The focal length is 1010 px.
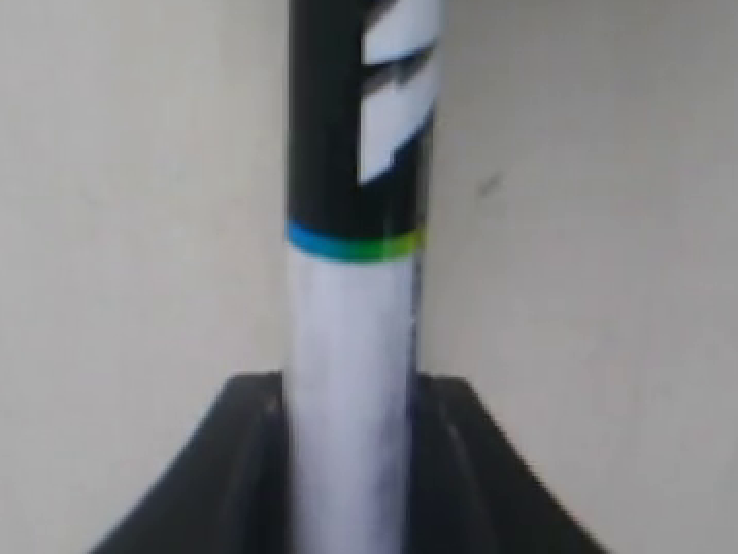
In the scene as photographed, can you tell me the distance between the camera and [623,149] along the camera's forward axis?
0.429 feet

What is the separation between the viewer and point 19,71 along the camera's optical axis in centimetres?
12.9

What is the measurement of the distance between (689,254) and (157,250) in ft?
0.238

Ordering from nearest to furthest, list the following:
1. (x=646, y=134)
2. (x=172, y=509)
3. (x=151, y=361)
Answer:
(x=172, y=509) → (x=646, y=134) → (x=151, y=361)

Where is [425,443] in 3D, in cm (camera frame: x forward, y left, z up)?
(10.3, -0.6, -1.6)

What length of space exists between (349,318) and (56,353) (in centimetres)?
7.0

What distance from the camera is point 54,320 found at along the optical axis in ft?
0.486

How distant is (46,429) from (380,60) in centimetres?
9.8

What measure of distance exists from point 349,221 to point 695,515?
0.310 ft

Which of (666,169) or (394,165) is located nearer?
(394,165)

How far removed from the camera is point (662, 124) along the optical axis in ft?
0.423

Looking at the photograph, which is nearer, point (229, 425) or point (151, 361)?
point (229, 425)

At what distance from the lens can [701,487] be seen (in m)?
0.157

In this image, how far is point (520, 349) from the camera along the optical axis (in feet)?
0.482

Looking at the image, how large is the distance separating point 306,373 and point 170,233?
4.7 centimetres

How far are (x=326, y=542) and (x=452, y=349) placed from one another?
46mm

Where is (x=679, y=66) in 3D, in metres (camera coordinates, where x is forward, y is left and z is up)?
(0.125, -0.038, 0.026)

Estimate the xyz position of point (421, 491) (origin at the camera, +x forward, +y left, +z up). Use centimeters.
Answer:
(10.4, -0.5, -2.1)

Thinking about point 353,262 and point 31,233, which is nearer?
point 353,262

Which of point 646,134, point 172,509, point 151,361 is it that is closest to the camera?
point 172,509

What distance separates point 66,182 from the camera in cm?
13.7

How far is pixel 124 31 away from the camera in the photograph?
0.413 feet

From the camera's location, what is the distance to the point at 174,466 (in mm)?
96
